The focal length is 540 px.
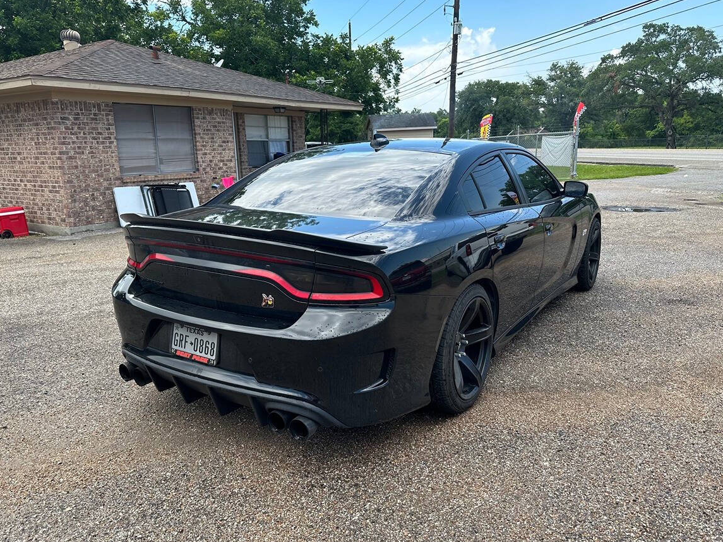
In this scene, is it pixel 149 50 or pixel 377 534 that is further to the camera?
pixel 149 50

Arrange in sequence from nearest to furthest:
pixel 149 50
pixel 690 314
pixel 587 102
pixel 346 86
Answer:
pixel 690 314
pixel 149 50
pixel 346 86
pixel 587 102

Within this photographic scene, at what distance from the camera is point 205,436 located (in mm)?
2803

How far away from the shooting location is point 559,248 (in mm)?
4250

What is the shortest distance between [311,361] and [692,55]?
6764cm

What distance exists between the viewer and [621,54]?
6345 centimetres

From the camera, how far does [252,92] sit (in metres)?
13.4

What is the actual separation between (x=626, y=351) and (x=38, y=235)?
1049cm

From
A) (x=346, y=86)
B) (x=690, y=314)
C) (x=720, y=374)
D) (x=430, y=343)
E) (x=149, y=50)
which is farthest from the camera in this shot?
(x=346, y=86)

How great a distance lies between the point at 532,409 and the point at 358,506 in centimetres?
129

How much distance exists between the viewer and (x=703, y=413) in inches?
118

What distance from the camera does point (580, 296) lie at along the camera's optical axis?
5.28 metres

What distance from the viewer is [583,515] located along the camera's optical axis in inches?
85.3

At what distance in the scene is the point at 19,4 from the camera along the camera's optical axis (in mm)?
23769

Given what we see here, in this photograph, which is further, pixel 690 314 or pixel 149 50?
pixel 149 50

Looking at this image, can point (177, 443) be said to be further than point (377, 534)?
Yes

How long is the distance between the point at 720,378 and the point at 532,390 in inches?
48.7

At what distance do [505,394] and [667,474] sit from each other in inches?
38.3

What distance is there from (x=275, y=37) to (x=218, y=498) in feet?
105

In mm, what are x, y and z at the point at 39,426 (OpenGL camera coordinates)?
(-1802, -873, -2957)

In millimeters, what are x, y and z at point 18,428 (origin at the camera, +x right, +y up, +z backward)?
(-1909, -879, -2939)

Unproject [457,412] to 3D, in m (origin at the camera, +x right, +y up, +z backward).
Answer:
(0.52, -0.78, -2.92)

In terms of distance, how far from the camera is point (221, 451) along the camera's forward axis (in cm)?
266
